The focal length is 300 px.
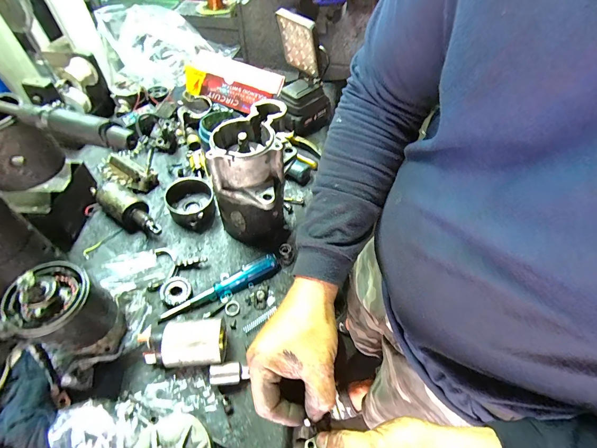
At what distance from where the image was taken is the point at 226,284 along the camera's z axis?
455mm

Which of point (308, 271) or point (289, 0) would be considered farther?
point (289, 0)

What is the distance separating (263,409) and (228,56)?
0.779 m

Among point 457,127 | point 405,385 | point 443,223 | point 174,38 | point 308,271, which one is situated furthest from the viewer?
point 174,38

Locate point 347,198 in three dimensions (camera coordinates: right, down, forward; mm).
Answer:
(52, -27, 315)

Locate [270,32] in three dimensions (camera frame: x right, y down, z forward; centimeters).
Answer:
(-6.8, -46.9, 72.8)

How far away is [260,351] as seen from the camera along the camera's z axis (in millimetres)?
271

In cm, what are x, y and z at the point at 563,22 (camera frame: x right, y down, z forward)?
(12.5, -9.5, 14.1)

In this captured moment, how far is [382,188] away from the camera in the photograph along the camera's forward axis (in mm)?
327

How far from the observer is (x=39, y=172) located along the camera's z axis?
0.359 metres

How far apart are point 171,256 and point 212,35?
23.47 inches

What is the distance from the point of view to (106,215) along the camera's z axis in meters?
0.526

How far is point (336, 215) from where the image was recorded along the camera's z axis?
0.313 m

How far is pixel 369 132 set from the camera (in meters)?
0.320

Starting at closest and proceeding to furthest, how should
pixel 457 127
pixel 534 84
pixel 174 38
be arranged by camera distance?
pixel 534 84, pixel 457 127, pixel 174 38

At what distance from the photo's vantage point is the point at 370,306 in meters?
0.527

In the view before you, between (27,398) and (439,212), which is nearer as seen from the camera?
(439,212)

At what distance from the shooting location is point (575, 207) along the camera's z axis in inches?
6.18

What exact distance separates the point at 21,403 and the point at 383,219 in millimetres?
456

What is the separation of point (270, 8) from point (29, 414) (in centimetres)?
81.6

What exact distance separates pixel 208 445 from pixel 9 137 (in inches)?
15.60

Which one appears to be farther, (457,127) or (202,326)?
(202,326)

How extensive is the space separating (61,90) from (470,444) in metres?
0.808
